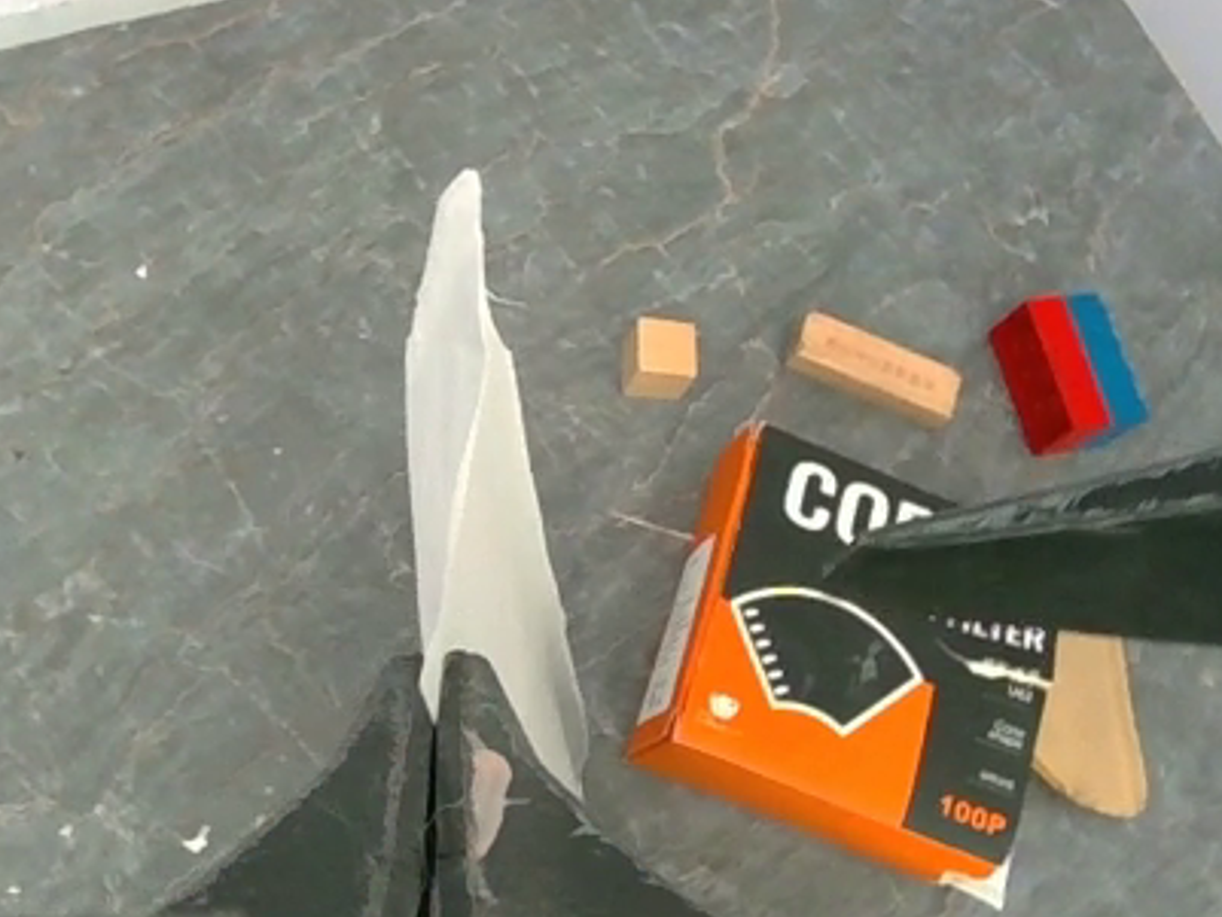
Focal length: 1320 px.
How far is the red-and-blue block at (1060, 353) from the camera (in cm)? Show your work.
True span ≈ 6.8 cm
Edges: (1041, 299), (1093, 443)
Apparent span = √((1093 - 1041)² + (443 - 299)²) = 153 px
Depth = focal length · true span / apparent span = 1320 · 6.8 / 153 = 58.7 cm
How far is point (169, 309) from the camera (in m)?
0.542
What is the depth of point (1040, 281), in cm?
62.4
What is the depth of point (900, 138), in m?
0.640
